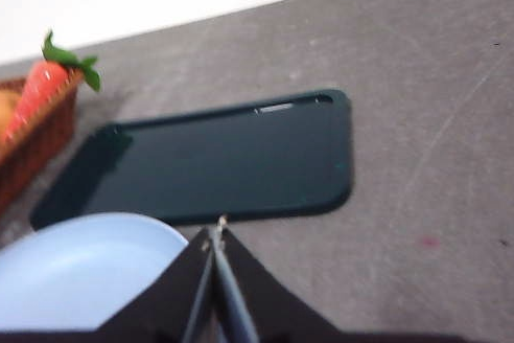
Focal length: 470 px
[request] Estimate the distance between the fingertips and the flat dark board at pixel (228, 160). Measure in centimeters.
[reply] 26.2cm
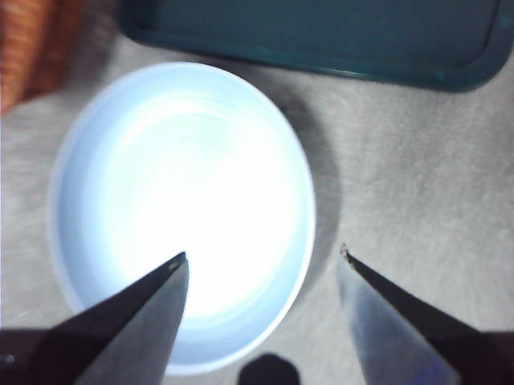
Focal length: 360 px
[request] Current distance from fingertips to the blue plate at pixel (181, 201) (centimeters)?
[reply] 14.5cm
